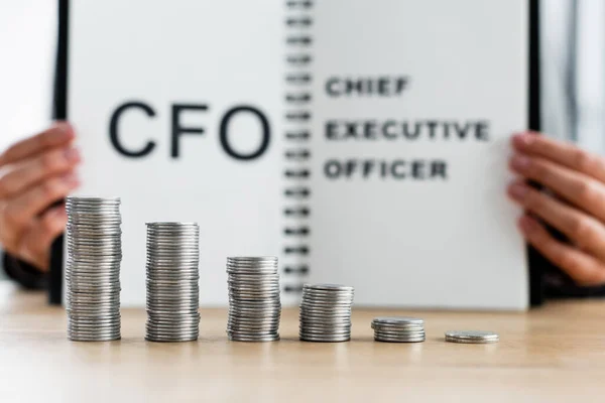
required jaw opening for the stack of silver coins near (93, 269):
2.4 cm.
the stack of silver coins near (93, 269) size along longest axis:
6.4 cm.
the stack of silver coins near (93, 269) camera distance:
56.0 cm.
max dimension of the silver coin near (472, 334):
2.4 cm.
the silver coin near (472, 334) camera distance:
57.7 cm.
